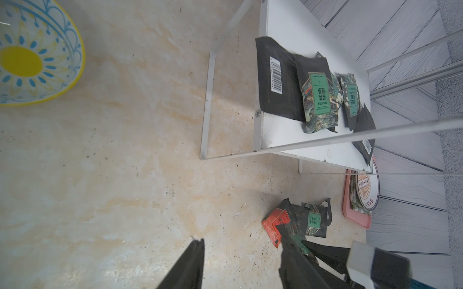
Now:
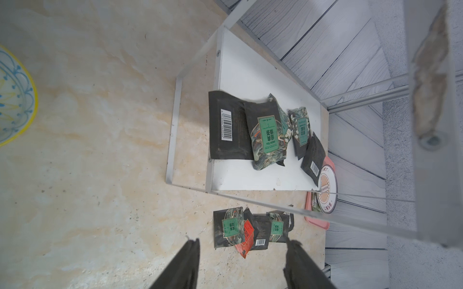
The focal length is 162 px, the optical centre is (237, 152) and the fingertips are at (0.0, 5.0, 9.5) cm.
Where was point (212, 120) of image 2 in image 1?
[261, 68]
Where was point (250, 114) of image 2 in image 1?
[301, 66]
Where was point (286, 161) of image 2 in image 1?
[337, 129]
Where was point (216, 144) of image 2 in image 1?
[266, 95]
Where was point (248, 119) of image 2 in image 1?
[298, 72]
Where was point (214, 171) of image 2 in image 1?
[264, 126]
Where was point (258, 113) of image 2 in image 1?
[308, 68]
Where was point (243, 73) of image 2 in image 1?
[291, 24]
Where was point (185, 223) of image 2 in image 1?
[219, 205]
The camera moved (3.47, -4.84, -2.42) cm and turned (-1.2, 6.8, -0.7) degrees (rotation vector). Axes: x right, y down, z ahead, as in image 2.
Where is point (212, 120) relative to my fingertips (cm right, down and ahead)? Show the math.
In image 1: (261, 68)
Lens distortion: small
With the camera's turn undone = (261, 68) rotated by (1.2, -6.8, 0.7) degrees = (243, 65)
Disparity in y = 65 − 120 = -55 px
Pixels from centre = 65 − 152 = -87 px
Depth = (focal length × move down − pixels from centre × move ahead) ÷ disparity = (162 × (-4.84) − (-87) × (-2.42)) ÷ (-55) = (-784.08 − 210.54) ÷ (-55) = -994.62 ÷ (-55) = 18.1 cm
Right of the camera ≈ -2.7 cm
Down from the camera ≈ -3.4 cm
From the fingertips = (right, down, depth) − fingertips = (-2.7, -3.4, 18.1) − (0.0, 5.0, 9.5) = (-2.7, -8.4, 8.6) cm
Between the fingers? no
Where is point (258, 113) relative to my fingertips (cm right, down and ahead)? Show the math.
In image 1: (308, 68)
Lens distortion: small
With the camera's turn undone = (308, 68) rotated by (1.2, -6.8, 0.7) degrees = (288, 68)
Disparity in y = 68 − 113 = -45 px
Pixels from centre = 68 − 152 = -84 px
Depth = (focal length × move down − pixels from centre × move ahead) ÷ disparity = (162 × (-4.84) − (-84) × (-2.42)) ÷ (-45) = (-784.08 − 203.28) ÷ (-45) = -987.36 ÷ (-45) = 21.9 cm
Right of the camera ≈ 2.8 cm
Down from the camera ≈ -5.0 cm
From the fingertips = (right, down, depth) − fingertips = (2.8, -5.0, 21.9) − (0.0, 5.0, 9.5) = (2.8, -10.0, 12.4) cm
Between the fingers? no
